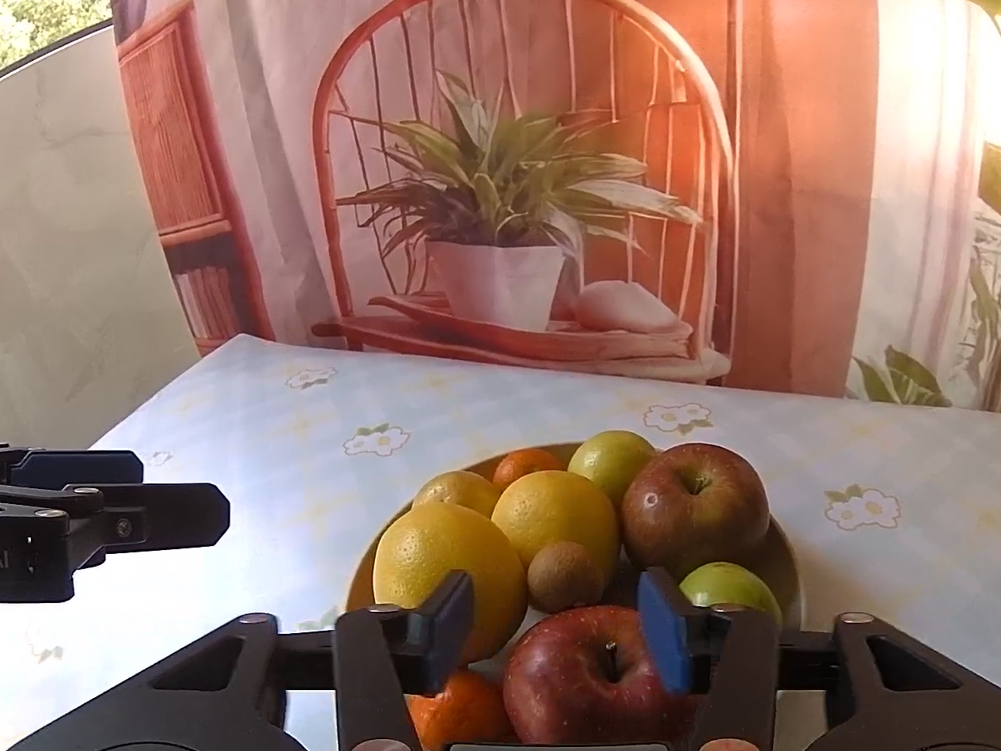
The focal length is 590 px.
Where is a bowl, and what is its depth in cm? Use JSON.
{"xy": [771, 559], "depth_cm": 24.4}
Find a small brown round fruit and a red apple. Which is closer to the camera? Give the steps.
Small brown round fruit: at (564, 576), depth ≈ 20.3 cm
Red apple: at (695, 505), depth ≈ 22.7 cm
Comparison: 20.3 < 22.7
Closer: small brown round fruit
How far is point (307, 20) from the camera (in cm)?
41.7
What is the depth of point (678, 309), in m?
0.492
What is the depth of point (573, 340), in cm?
53.7
